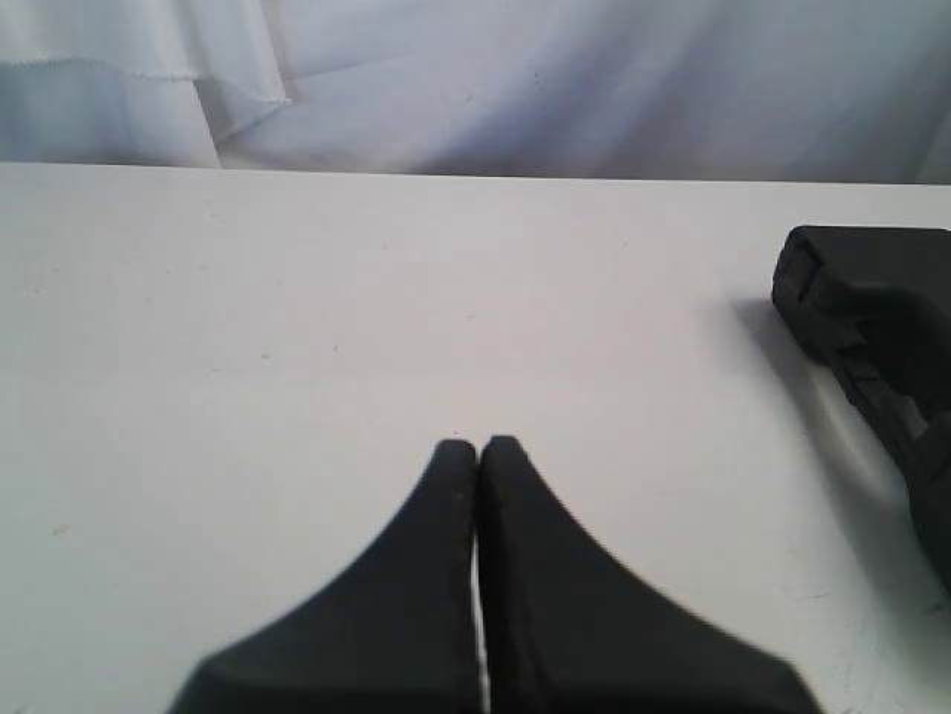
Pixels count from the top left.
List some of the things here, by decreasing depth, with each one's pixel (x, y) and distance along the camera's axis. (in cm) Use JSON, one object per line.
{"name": "white curtain", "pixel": [800, 89], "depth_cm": 78.6}
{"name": "black plastic device", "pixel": [872, 305], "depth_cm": 40.8}

